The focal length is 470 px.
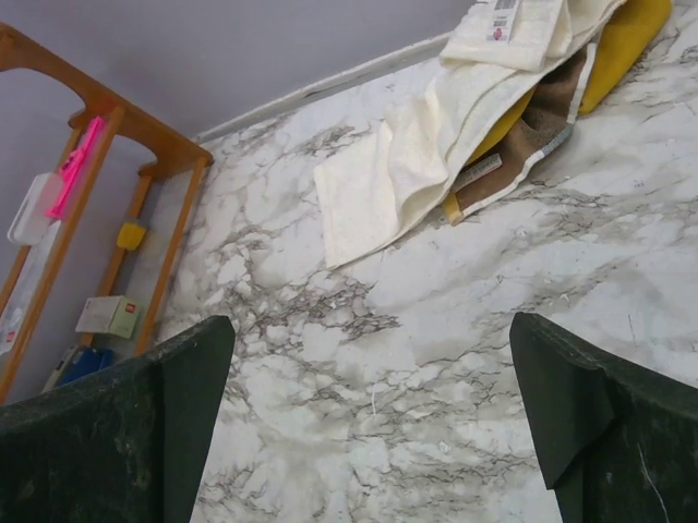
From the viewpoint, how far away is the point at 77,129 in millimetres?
753

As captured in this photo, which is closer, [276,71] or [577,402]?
[577,402]

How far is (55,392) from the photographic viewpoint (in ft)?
0.303

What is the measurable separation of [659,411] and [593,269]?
0.309 m

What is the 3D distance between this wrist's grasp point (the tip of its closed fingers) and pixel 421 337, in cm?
28.1

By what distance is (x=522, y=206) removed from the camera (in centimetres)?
40.3

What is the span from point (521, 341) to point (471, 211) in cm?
31.1

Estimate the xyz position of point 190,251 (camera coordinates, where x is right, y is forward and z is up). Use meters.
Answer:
(-0.236, 0.734, 0.015)

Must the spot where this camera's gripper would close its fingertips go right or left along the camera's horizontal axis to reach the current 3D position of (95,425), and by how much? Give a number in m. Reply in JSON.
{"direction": "left", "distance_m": 0.050}

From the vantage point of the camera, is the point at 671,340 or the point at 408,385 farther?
the point at 408,385

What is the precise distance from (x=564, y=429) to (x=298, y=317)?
440 millimetres

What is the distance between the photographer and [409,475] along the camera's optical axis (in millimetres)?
378

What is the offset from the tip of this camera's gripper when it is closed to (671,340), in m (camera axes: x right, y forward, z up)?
(0.207, 0.145, -0.033)

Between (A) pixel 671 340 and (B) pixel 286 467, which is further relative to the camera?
(B) pixel 286 467

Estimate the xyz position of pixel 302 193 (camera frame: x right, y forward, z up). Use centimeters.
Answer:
(-5.8, 61.2, 8.7)

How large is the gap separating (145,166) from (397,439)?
678 millimetres

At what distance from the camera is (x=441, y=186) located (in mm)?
434

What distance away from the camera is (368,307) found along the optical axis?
47.2 cm

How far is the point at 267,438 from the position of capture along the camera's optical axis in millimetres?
493

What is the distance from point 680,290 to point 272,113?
1.990 feet

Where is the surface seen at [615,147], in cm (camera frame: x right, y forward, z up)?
(21.9, 36.8, 9.4)

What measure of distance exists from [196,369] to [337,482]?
1.119 feet

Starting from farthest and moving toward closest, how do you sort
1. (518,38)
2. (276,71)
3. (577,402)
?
(276,71), (518,38), (577,402)

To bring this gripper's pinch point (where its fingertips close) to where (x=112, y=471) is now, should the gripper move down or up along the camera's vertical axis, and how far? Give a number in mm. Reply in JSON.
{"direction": "down", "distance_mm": 18}

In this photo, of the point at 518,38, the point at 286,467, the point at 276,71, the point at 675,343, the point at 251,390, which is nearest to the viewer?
the point at 675,343

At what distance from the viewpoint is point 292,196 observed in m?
0.623

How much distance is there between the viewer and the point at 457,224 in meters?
0.440
